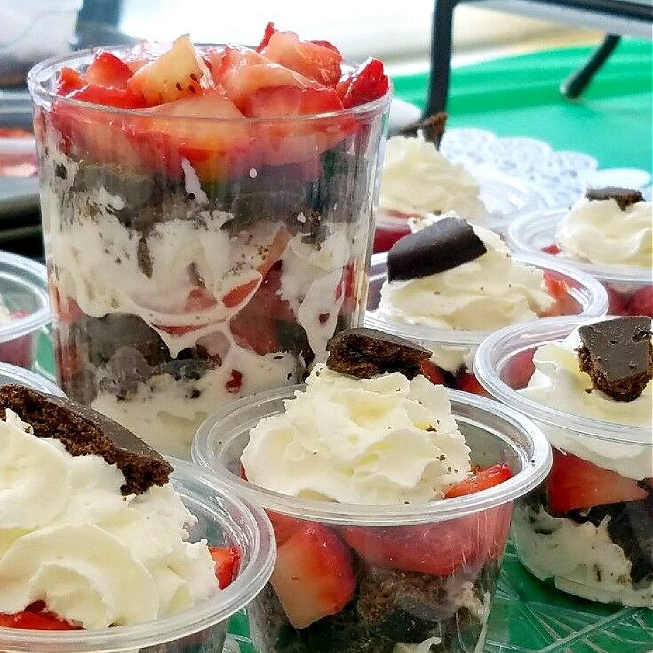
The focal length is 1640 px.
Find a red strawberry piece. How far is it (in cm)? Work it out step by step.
Pixel: (418, 545)
Edge pixels: (350, 545), (478, 545)
Size in pixels = 478 − 350 = 128 px
Real size ≈ 2.7 cm
Depth = focal length × real size ÷ size in pixels = 1640 × 2.7 ÷ 128 = 34.6 cm
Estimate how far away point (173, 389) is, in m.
0.382
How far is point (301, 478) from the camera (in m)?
0.357
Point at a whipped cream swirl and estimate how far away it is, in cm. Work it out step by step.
Pixel: (359, 441)
Edge pixels: (245, 447), (463, 438)
Size in pixels = √((463 − 245)² + (447 − 438)²) = 218 px
Real size ≈ 4.8 cm
Depth = focal length × real size ÷ size in pixels = 1640 × 4.8 ÷ 218 = 36.1 cm
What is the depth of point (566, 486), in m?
0.397
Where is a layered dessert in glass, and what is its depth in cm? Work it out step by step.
Pixel: (202, 220)
Edge pixels: (127, 425), (271, 24)
Size in pixels = √((271 − 127)² + (425 − 24)²) = 426 px
Real size ≈ 9.8 cm
Depth = focal length × real size ÷ size in pixels = 1640 × 9.8 ÷ 426 = 37.7 cm
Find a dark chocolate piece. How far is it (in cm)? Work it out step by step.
Pixel: (373, 353)
Edge pixels: (329, 350), (430, 357)
Size in pixels = √((430 − 329)² + (357 − 350)²) = 101 px
Real size ≈ 2.3 cm
Depth = focal length × real size ÷ size in pixels = 1640 × 2.3 ÷ 101 = 37.3 cm
